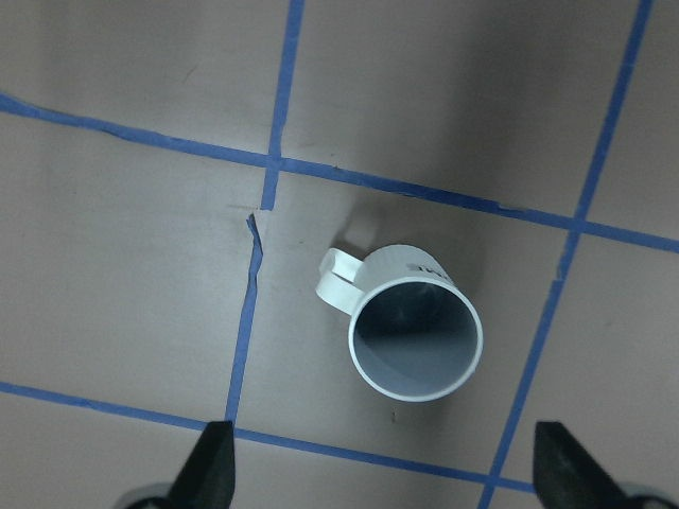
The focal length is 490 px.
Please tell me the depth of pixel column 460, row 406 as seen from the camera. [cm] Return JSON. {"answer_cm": 42.8}
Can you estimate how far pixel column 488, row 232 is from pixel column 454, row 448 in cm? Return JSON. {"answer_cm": 19.7}
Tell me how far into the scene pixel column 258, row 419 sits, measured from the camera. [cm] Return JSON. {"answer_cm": 43.1}
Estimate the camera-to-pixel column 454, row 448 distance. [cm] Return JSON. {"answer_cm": 43.8}
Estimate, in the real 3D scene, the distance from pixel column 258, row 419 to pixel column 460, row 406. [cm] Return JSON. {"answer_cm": 17.7}
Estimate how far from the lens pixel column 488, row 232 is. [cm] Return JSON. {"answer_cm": 38.7}
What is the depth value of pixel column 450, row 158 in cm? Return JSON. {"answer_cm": 37.2}
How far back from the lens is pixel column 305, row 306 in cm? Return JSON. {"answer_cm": 40.4}
